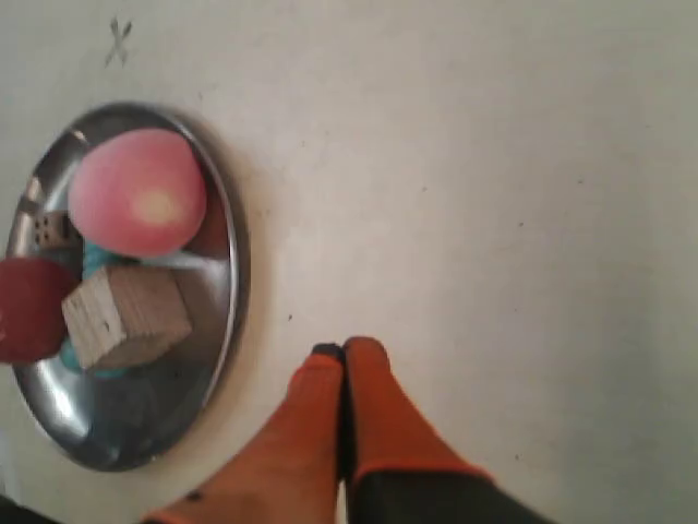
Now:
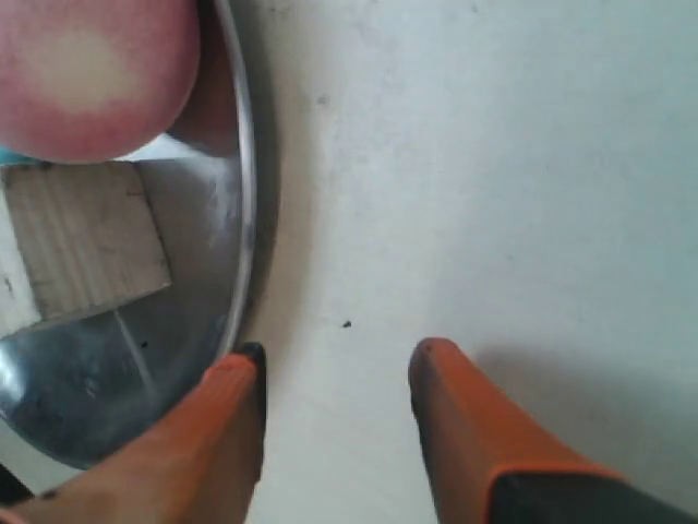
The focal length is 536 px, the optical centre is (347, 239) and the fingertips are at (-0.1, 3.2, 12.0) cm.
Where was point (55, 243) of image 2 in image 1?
[131, 302]
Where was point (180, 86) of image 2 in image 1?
[197, 216]
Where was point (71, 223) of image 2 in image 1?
[139, 293]
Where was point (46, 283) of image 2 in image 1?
[128, 320]
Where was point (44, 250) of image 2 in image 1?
[126, 305]
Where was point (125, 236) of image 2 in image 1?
[166, 301]
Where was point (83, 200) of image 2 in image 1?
[144, 283]
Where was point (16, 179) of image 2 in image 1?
[113, 271]
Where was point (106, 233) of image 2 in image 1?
[156, 299]
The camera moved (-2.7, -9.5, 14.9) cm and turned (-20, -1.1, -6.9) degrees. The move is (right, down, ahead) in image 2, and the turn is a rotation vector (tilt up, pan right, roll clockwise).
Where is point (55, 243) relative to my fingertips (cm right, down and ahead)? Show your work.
In image 1: (131, 302)
Lens distortion: small
With the camera's turn undone = (131, 302) rotated by (20, 1.1, 6.9) degrees = (142, 86)
Shift in y = 86 − 243 = -157 px
Pixels from centre = 86 − 239 = -153 px
Depth = (focal length × move down − pixels from centre × move ahead) ÷ shift = (536 × (-9.5) − (-153) × 14.9) ÷ (-157) = (-5092 − (-2279.7)) ÷ (-157) = -2812.3 ÷ (-157) = 17.9 cm
Right of the camera ≈ -9.6 cm
Down from the camera ≈ 0.1 cm
Offset = (right, down, depth) − fingertips = (-9.6, 0.1, 17.9) − (-0.1, 3.2, 12.0) = (-9.5, -3.1, 5.9) cm
Would closing now pinch that exact spot? no
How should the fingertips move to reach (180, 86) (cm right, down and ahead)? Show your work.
In image 1: (197, 216)
Lens distortion: small
With the camera's turn undone = (197, 216) rotated by (20, 1.1, 6.9) degrees = (212, -1)
Shift in y = -1 − 86 = -87 px
Pixels from centre = -1 − 239 = -240 px
Depth = (focal length × move down − pixels from centre × move ahead) ÷ shift = (536 × (-9.5) − (-240) × 14.9) ÷ (-87) = (-5092 − (-3576)) ÷ (-87) = -1516 ÷ (-87) = 17.4 cm
Right of the camera = (x − centre x) × depth ÷ focal length = (180 − 347) × 17.4 ÷ 536 = -5.4 cm
Down from the camera = (y − centre y) × depth ÷ focal length = (86 − 239) × 17.4 ÷ 536 = -5.0 cm
Offset = (right, down, depth) − fingertips = (-5.4, -5.0, 17.4) − (-0.1, 3.2, 12.0) = (-5.3, -8.2, 5.4) cm
Would closing now pinch that exact spot? no
